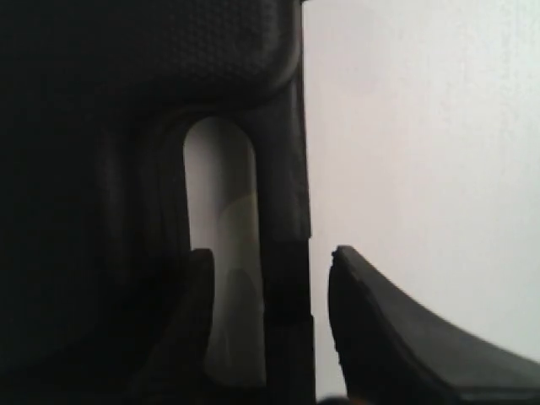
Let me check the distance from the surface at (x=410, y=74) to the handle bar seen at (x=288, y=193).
2.5 inches
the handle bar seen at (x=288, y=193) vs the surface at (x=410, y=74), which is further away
The surface at (x=410, y=74)
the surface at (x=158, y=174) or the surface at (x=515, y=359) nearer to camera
The surface at (x=515, y=359)
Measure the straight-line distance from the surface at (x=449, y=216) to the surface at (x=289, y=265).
2.5 inches
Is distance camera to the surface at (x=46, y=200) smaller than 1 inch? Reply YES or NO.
NO
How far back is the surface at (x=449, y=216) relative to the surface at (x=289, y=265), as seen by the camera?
1.2 inches
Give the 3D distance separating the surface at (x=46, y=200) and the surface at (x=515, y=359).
3.6 inches
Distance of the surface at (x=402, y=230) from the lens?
5.5 inches
